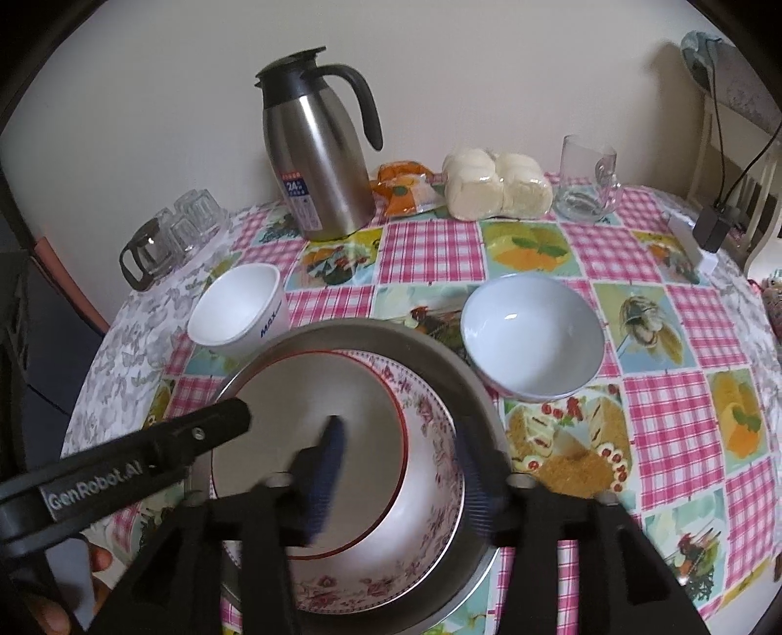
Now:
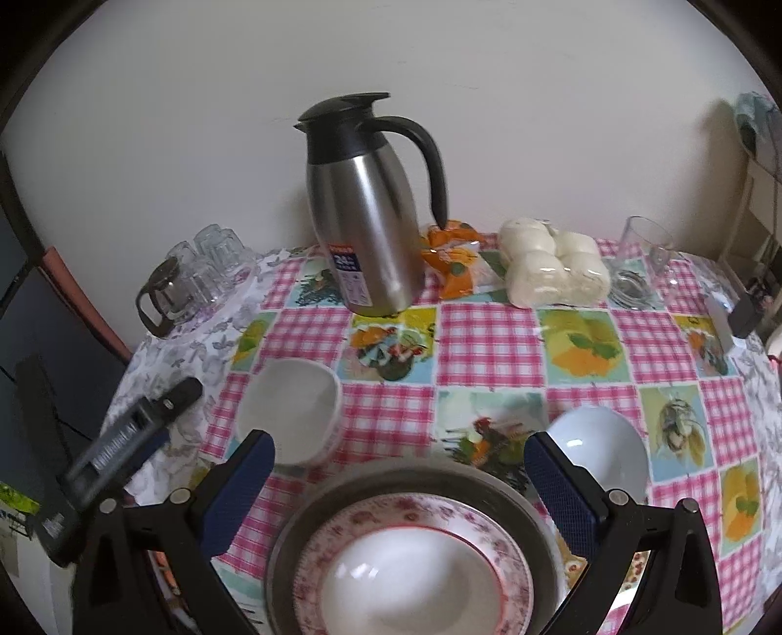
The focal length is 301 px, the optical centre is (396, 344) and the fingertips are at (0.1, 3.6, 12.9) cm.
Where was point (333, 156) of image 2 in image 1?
[282, 98]
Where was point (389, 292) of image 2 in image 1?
[336, 213]
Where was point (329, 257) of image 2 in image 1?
[283, 187]
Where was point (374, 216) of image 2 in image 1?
[319, 146]
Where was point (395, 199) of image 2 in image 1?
[338, 133]
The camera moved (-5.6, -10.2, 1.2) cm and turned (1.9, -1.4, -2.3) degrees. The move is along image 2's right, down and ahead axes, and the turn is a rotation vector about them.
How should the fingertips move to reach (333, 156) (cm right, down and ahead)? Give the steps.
In image 1: (282, 98)
Lens distortion: too large to triangulate
Depth by eye ≈ 25.2 cm
Right of the camera ≈ -6.2 cm
Down from the camera ≈ -18.8 cm
Offset = (right, down, depth) - fingertips = (-6.2, -18.8, 25.2) - (0.1, 3.6, 12.9) = (-6.3, -22.4, 12.3) cm
Between the fingers? no
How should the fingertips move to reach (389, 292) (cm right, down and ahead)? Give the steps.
In image 1: (336, 213)
Lens distortion: too large to triangulate
Depth by eye ≈ 37.1 cm
Right of the camera = (x - centre x) · depth / focal length = (389 - 396) · 37.1 / 301 = -0.9 cm
Down from the camera = (y - centre y) · depth / focal length = (292 - 344) · 37.1 / 301 = -6.4 cm
Offset = (right, down, depth) - fingertips = (-0.9, -6.4, 37.1) - (0.1, 3.6, 12.9) = (-1.0, -10.0, 24.2) cm
Between the fingers? no
